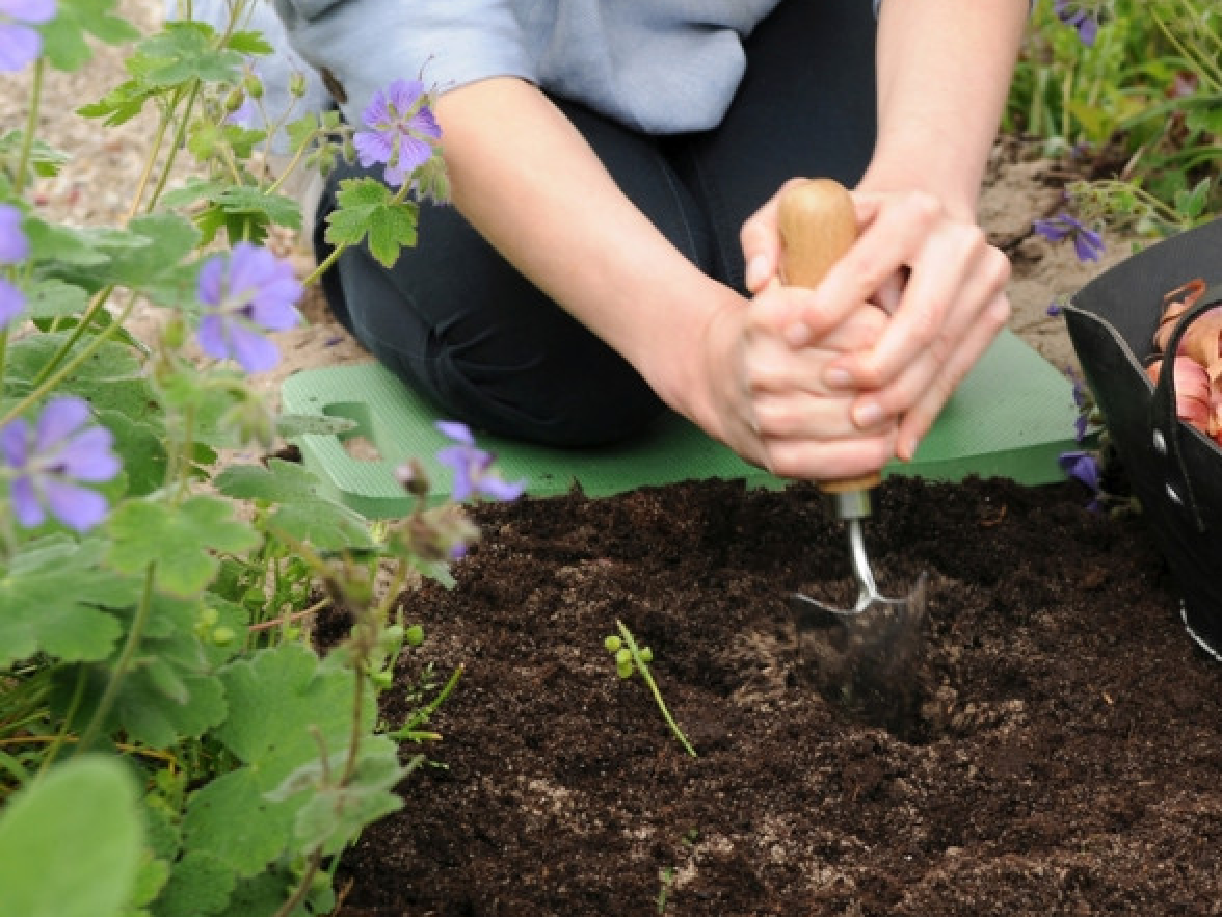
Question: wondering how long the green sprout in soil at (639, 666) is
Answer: About 0.07 meters, I think.

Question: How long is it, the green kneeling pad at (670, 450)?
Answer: Roughly 0.44 meters at its longest.

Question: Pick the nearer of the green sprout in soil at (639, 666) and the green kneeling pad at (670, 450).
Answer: Going with the green sprout in soil.

